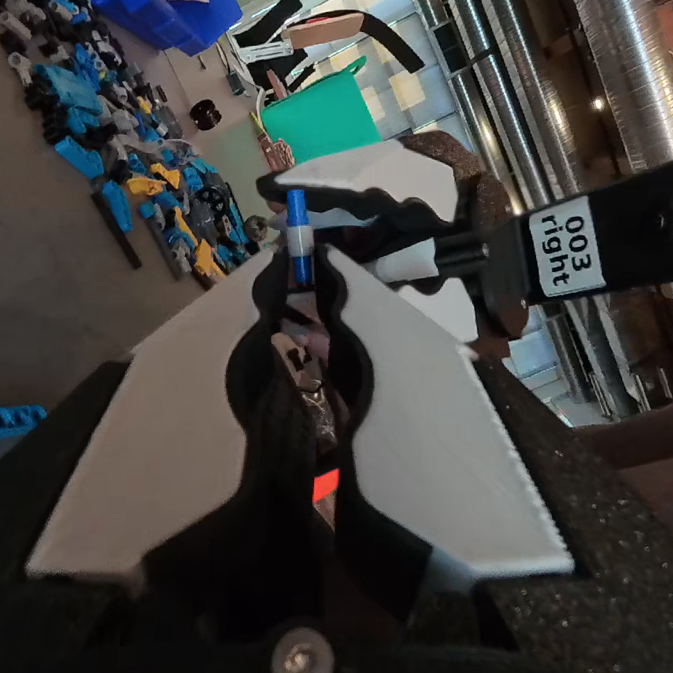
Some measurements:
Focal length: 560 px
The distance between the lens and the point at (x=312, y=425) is 45.6cm.
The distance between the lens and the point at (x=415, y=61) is 157.6cm.
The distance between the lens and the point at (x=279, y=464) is 36.2cm.
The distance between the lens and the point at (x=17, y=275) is 21.0cm.
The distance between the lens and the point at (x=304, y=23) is 148.0cm.
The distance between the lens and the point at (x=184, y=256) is 38.1cm.
